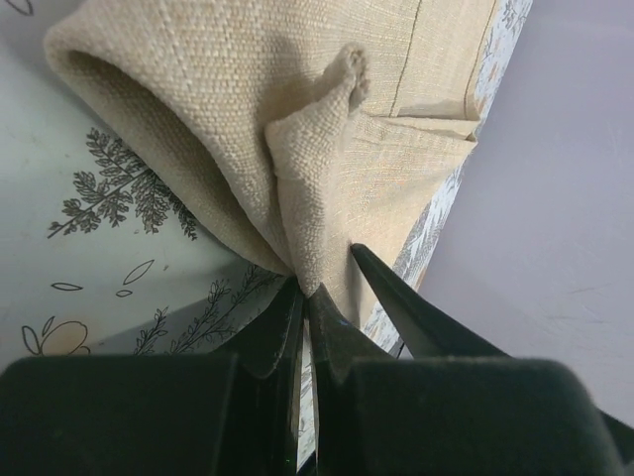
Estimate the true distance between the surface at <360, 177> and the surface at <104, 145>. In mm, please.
Approximately 117 mm.

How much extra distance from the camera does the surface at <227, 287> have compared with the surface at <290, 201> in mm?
Approximately 30 mm.

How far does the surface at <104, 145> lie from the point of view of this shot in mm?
Approximately 77 mm.

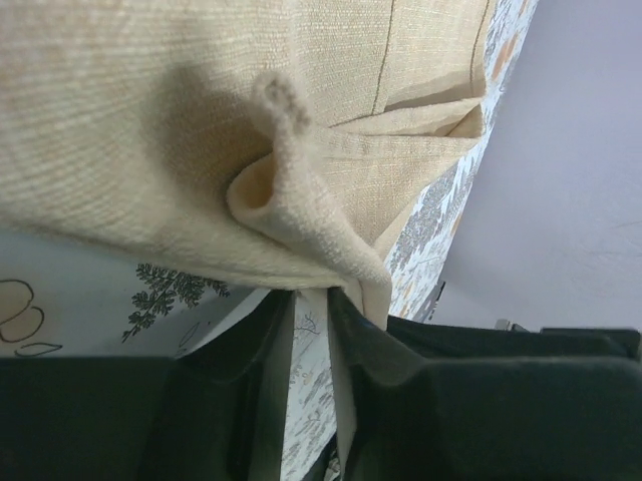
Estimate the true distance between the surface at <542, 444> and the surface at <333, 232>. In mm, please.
Approximately 86 mm.

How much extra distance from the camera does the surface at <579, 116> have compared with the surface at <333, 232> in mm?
Approximately 373 mm.

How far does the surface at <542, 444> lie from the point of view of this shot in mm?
Approximately 29 mm.

